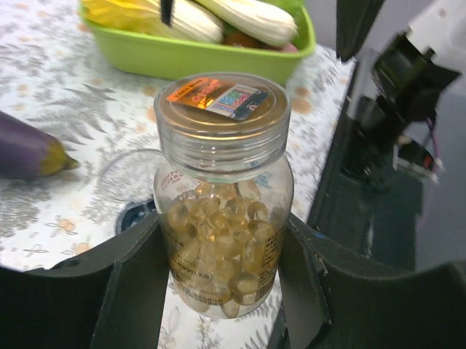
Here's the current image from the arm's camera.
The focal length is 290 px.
width of the bottle: 1.8 inches
far object the floral cloth vs the bottle: the floral cloth
